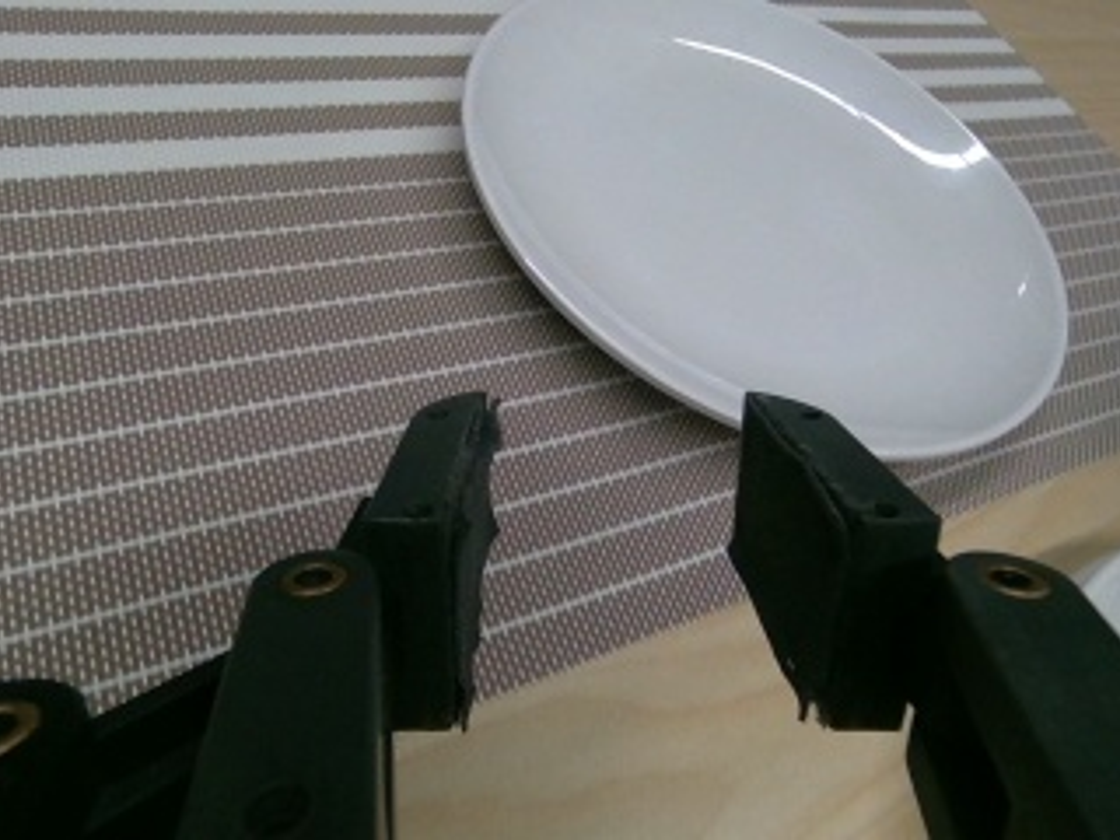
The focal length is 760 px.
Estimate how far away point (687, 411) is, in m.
0.206
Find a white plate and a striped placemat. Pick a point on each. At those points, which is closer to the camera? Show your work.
White plate: at (761, 218), depth ≈ 25.3 cm
Striped placemat: at (215, 278), depth ≈ 18.5 cm
Depths: 18.5 < 25.3
Closer to the camera: striped placemat
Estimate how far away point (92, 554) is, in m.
0.147
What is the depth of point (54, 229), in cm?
18.0
